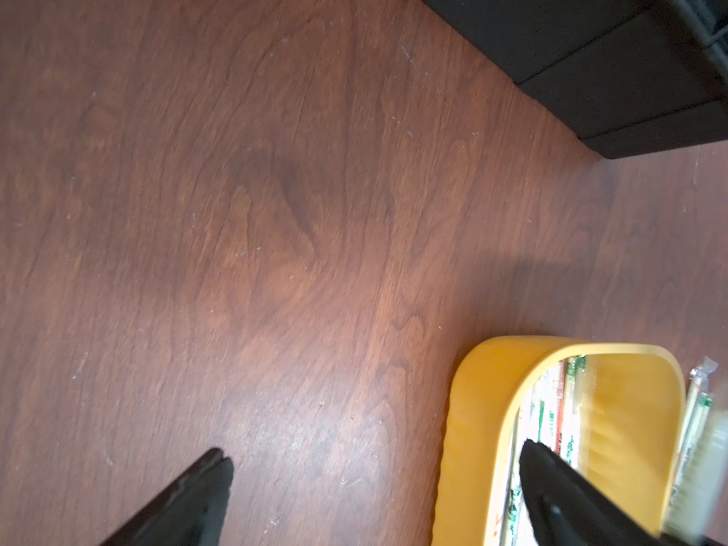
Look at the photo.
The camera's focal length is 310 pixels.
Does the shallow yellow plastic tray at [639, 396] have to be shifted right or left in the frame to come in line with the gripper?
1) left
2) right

1

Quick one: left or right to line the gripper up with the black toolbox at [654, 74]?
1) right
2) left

1

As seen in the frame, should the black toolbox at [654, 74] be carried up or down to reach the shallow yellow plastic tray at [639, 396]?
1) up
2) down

2

